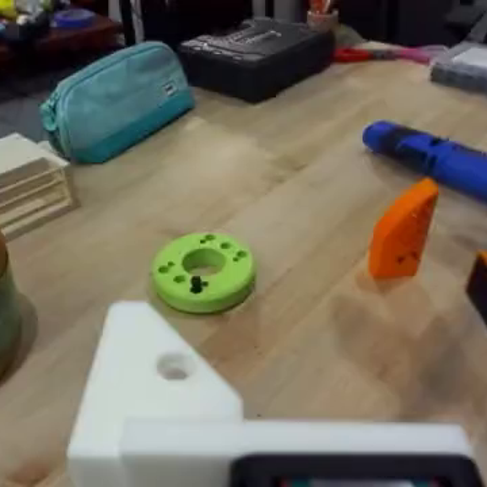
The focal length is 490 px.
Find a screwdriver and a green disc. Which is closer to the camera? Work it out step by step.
Screwdriver: pixel (479, 173), depth ≈ 50.7 cm
Green disc: pixel (196, 257), depth ≈ 43.9 cm
Depths: 43.9 < 50.7
Answer: green disc
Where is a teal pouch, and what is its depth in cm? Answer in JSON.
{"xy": [112, 103], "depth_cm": 60.6}
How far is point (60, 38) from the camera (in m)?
1.393
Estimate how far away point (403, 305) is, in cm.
40.7
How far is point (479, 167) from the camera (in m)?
0.509
